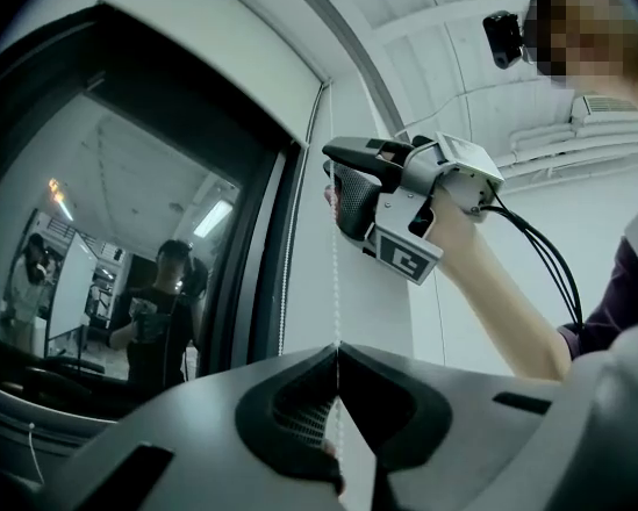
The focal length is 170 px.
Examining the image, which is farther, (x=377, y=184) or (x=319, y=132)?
(x=319, y=132)

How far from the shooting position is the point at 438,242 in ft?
0.47

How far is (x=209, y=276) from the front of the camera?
0.31 m

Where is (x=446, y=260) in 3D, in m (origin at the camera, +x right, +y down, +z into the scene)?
(0.124, 0.005, 0.145)

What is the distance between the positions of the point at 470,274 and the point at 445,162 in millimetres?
109

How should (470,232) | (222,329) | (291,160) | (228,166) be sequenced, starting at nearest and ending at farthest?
1. (470,232)
2. (222,329)
3. (228,166)
4. (291,160)

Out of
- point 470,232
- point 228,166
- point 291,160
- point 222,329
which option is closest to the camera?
point 470,232

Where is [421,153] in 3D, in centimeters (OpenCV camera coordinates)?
(8.7, -9.1, 12.7)

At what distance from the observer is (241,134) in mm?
423

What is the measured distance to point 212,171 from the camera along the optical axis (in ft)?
1.16

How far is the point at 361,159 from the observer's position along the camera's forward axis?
0.16 meters

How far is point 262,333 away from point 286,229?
0.758ft

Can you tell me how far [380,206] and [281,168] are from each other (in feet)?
1.40

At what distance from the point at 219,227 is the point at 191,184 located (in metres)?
0.11

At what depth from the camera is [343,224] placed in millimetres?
200

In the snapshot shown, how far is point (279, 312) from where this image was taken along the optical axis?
0.34 meters

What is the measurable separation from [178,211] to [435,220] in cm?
41.0

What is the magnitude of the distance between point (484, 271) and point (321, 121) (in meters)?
0.74

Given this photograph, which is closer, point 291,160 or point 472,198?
point 472,198

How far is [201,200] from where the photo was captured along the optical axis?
329mm

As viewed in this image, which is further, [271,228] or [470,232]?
[271,228]

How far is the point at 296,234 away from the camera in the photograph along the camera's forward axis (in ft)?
1.37

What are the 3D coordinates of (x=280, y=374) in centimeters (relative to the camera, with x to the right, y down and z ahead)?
(-1.7, 5.1, 6.6)
